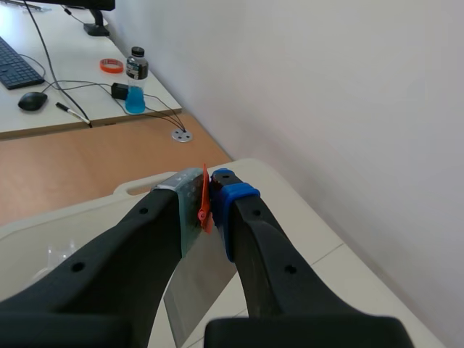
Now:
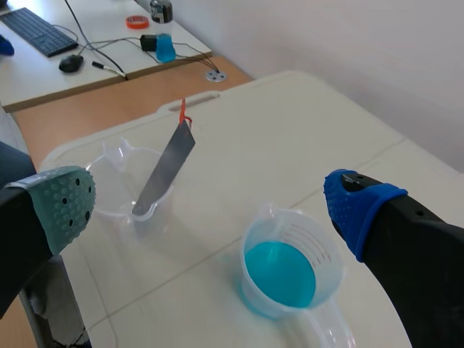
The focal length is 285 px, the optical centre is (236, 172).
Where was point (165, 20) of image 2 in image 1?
[140, 77]
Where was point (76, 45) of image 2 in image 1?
[42, 81]
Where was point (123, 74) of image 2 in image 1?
[87, 120]
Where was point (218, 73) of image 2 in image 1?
[184, 132]
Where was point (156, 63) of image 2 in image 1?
[124, 113]
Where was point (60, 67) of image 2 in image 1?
[19, 104]
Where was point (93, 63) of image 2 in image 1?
[57, 104]
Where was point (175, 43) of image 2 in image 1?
[146, 95]
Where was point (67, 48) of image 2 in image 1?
[31, 83]
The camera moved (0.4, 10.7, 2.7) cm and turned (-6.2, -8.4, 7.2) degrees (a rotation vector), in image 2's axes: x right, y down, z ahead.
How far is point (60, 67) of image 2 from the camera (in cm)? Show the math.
Same point in image 1: (19, 104)
Lens distortion: too large to triangulate
Depth by eye ~ 89.1 cm
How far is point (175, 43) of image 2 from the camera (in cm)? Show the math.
Same point in image 1: (146, 95)
Lens distortion: small
Without the rotation = (146, 95) rotated by (6.2, 8.4, -7.2) degrees = (177, 74)
Disparity in y = 74 - 43 = 31 px
Pixels from centre = 74 - 172 = -98 px
Depth = (focal length * move down - pixels from centre * move ahead) / disparity = (285 * 10.7 - (-98) * 2.7) / 31 = (3049.5 - (-264.6)) / 31 = 3314.1 / 31 = 106.9 cm
